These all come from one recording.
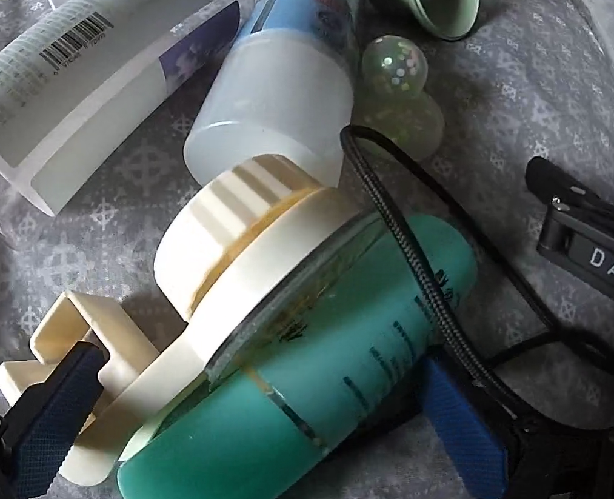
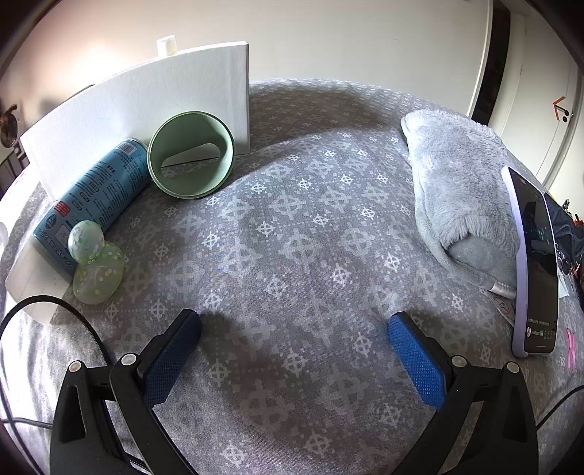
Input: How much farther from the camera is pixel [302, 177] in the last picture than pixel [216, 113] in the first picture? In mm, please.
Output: 94mm.
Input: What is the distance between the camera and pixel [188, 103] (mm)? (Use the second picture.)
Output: 161mm.
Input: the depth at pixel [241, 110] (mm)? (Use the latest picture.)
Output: 177mm.
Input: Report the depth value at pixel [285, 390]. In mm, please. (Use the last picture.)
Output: 96mm.
